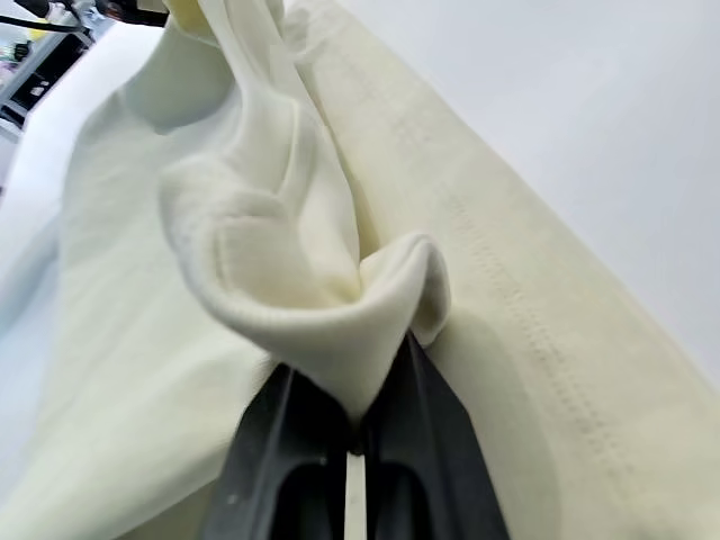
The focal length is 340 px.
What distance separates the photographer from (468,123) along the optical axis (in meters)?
0.13

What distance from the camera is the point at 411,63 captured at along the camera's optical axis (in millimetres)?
169

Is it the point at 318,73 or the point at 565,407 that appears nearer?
the point at 565,407

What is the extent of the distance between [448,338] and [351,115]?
0.13m

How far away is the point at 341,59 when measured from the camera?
196mm

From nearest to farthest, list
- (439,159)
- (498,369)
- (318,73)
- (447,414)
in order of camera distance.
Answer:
(447,414), (498,369), (439,159), (318,73)

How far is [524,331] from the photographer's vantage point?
8.4 centimetres

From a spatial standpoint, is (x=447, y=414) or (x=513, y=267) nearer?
(x=447, y=414)

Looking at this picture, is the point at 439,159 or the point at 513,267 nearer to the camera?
the point at 513,267

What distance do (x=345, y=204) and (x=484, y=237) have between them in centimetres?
5.1

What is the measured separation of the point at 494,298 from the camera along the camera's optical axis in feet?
0.29

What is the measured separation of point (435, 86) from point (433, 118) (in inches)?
1.04

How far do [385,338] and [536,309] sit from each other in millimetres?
47

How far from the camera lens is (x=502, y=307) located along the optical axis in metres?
0.09

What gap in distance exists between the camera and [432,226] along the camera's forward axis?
11.0cm

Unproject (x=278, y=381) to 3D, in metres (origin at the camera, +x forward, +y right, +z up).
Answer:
(0.061, -0.014, -0.017)

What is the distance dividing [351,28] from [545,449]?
239 millimetres

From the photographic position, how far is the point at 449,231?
0.11m

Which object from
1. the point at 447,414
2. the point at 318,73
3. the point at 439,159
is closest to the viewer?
the point at 447,414

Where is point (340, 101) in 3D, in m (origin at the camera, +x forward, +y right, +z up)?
(0.177, -0.010, 0.096)

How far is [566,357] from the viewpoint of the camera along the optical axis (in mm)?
79

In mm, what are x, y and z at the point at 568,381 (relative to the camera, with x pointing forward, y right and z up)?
(77, 47, -21)

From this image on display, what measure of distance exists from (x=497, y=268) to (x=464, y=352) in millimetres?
25
